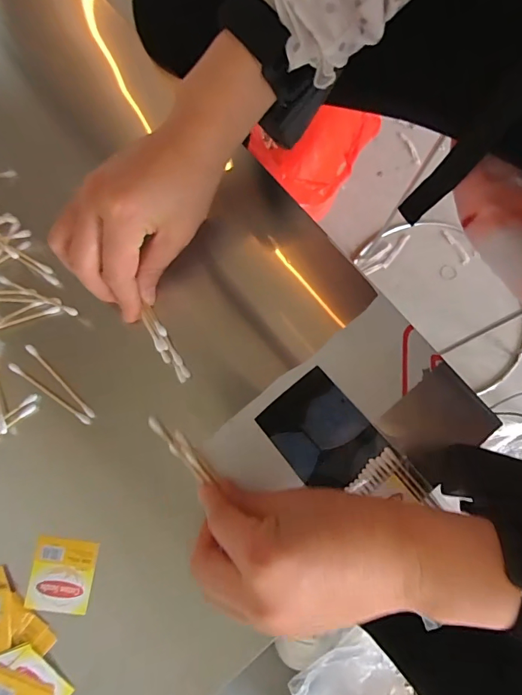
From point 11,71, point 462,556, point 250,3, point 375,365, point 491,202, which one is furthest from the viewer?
point 11,71

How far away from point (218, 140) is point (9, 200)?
1.474 ft

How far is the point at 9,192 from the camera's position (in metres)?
0.57

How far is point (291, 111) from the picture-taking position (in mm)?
291

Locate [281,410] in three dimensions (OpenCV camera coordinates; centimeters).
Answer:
(1.5, 4.5, 29.6)

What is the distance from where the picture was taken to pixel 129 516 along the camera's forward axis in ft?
1.87

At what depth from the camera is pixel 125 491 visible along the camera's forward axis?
1.946 feet

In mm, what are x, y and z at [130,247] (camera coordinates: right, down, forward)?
(-79, -61, 253)

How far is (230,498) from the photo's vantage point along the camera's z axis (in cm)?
25.8

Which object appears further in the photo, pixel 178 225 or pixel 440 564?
pixel 178 225

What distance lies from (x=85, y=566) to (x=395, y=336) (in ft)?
0.87

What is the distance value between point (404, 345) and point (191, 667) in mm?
272

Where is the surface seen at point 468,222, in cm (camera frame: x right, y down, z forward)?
(18.5, -11.2, 37.3)

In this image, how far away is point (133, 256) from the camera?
10.18 inches

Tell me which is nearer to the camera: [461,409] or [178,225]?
[178,225]

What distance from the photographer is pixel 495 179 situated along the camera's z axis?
361 millimetres

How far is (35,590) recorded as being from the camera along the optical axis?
0.27 metres

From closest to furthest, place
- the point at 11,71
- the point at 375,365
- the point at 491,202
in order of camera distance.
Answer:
the point at 375,365
the point at 491,202
the point at 11,71

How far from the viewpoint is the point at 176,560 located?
1.732ft

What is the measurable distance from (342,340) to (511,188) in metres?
0.21

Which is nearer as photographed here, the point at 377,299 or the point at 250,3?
the point at 250,3

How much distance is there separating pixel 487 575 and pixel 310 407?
14.0cm
